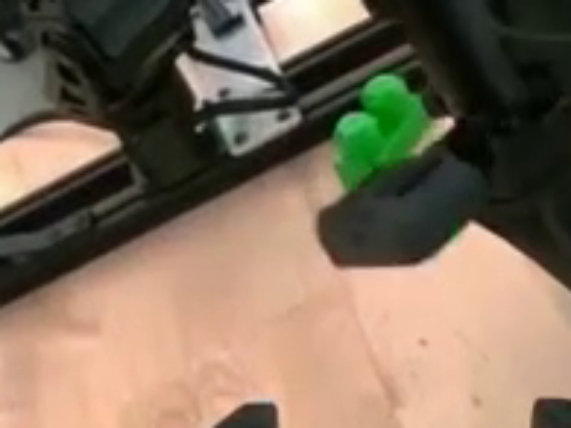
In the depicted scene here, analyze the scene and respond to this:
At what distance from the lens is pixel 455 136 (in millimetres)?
303

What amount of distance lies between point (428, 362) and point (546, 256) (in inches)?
5.29

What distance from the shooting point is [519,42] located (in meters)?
0.290

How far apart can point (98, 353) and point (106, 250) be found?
83 millimetres

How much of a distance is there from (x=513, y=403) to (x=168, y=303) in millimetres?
223

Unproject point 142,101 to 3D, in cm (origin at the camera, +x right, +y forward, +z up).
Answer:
(-8.4, 56.6, 6.6)

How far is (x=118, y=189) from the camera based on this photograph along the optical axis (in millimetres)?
634

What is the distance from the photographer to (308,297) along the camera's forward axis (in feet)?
1.703

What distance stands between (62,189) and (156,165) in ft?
0.283

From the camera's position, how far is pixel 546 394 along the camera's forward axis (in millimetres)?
421

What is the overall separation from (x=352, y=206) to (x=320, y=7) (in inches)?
16.64

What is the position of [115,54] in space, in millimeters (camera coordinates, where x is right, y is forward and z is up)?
(-92, 521, 86)

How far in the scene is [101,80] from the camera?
540 mm

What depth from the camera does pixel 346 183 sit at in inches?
22.15

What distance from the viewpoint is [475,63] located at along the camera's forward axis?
29.9 centimetres

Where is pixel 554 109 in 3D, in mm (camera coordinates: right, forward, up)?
(87, 304, 33)

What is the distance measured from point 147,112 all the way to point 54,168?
14.7 centimetres

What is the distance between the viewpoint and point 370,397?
0.457 metres
